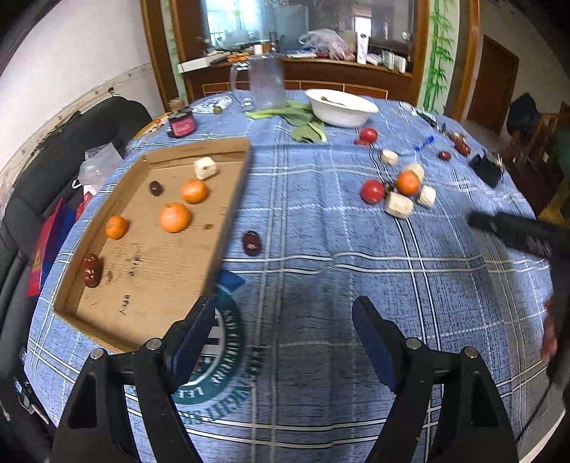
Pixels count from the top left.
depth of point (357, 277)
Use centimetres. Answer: 19.6
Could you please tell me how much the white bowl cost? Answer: Sorry, the photo can't show that.
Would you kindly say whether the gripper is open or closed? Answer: The gripper is open, with its black fingers spread apart.
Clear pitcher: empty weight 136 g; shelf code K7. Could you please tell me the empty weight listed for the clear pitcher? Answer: The clear pitcher's listed empty weight is 136 g.
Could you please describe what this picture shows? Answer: A table covered with a blue and white patterned cloth holds a shallow cardboard box, a white bowl, a clear pitcher and various small round orange, red and cream items, with black gripper fingers in the foreground.
